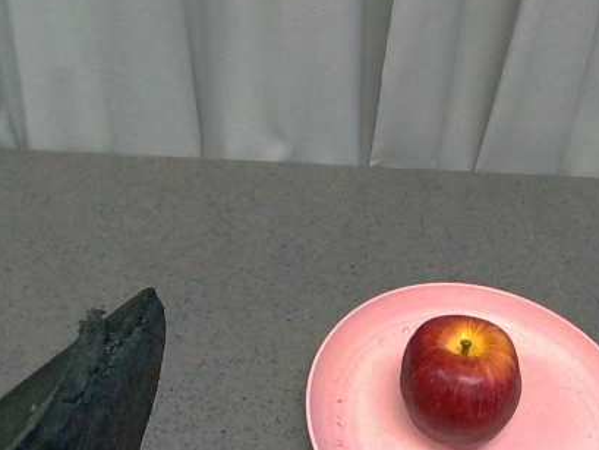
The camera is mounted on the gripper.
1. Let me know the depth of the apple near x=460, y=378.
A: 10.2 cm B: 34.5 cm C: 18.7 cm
B: 34.5 cm
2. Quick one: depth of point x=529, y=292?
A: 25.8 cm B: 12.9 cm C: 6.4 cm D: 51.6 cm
D: 51.6 cm
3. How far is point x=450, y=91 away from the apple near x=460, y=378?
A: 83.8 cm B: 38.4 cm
B: 38.4 cm
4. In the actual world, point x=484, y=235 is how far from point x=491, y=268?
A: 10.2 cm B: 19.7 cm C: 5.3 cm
C: 5.3 cm
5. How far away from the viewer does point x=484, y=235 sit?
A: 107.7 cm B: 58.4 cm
B: 58.4 cm
